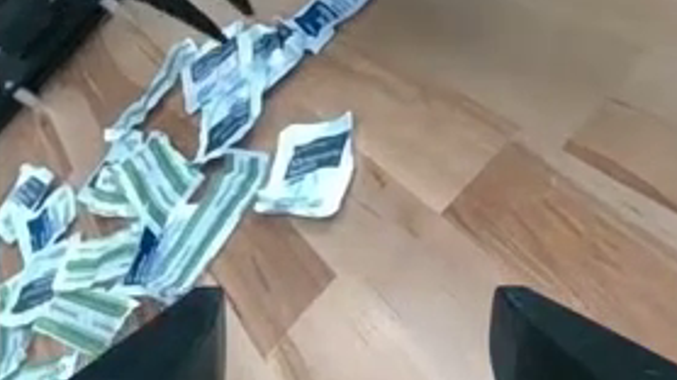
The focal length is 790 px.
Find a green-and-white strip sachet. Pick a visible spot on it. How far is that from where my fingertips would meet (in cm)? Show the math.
Where the fingertips would meet: pixel (369, 315), depth ≈ 10.9 cm
Green-and-white strip sachet: pixel (200, 225), depth ≈ 39.0 cm
Forward = object depth - fingertip depth = 39.0 - 10.9 = 28.1 cm
Right of the fingertips ≈ -5.6 cm
Down from the fingertips ≈ 0.3 cm
Total distance = √(forward² + right² + down²) = √(28.1² + (-5.6)² + 0.3²) = 28.7 cm
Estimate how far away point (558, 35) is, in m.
0.304
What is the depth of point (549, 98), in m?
0.290
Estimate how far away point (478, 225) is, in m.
0.278
